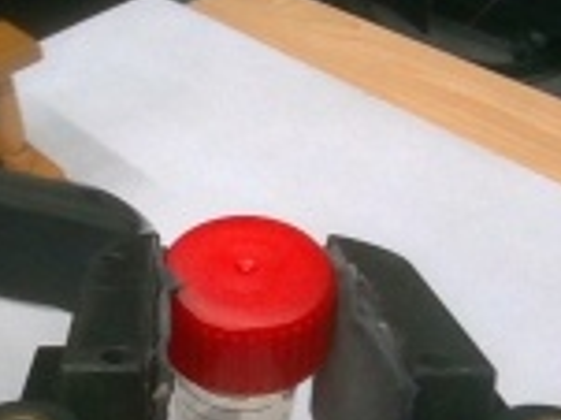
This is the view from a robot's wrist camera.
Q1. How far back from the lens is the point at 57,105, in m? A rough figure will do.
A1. The camera is 0.47 metres from the point at 57,105.

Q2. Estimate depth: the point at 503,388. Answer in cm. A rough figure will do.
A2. 32 centimetres, roughly.

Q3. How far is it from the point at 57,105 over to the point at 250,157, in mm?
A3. They're about 129 millimetres apart.

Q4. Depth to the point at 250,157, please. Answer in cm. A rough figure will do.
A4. 43 centimetres or so.

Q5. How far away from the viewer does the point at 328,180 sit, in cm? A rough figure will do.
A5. Close to 42 centimetres.

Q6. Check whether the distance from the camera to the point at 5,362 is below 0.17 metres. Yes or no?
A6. No.

